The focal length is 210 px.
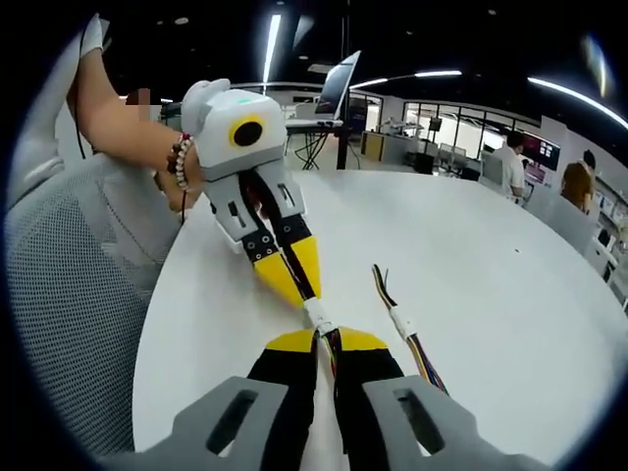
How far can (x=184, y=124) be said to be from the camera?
12.5cm

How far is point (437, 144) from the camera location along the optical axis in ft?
14.967

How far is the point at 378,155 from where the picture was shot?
4762mm

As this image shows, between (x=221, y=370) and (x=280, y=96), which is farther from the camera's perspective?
(x=280, y=96)

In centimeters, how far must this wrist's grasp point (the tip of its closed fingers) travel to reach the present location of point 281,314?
6.7

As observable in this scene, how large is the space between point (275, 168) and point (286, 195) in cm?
2.9

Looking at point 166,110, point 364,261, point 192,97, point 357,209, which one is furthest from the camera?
point 166,110

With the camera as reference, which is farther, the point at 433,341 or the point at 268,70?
the point at 268,70

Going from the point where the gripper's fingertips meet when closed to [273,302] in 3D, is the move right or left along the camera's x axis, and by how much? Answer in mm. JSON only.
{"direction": "left", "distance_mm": 56}

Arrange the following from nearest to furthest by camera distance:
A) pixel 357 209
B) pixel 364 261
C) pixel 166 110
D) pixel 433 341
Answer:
pixel 433 341, pixel 364 261, pixel 357 209, pixel 166 110

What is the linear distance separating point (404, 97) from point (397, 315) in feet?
24.323

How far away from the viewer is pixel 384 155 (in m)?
4.695

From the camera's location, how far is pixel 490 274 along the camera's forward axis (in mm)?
229

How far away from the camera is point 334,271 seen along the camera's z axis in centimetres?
22.9

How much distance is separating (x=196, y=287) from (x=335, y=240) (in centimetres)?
18.4

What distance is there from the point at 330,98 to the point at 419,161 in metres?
4.574

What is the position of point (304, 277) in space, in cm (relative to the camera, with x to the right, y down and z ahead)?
(-1.3, 2.9, 15.8)

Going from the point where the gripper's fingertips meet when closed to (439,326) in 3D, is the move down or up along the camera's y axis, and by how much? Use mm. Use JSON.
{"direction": "down", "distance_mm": 28}

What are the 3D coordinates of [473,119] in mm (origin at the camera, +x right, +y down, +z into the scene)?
(4285, -3388, 3933)

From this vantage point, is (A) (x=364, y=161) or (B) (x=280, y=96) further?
(B) (x=280, y=96)

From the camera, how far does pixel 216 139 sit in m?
0.124

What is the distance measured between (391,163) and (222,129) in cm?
536.8

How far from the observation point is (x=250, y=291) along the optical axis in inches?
7.59

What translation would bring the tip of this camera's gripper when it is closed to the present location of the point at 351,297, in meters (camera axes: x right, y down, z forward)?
(0.018, 0.002, 0.069)

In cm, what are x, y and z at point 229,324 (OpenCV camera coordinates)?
(-8.0, 7.4, 15.7)

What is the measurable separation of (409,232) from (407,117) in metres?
7.071

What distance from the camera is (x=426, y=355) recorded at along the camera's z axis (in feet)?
0.447
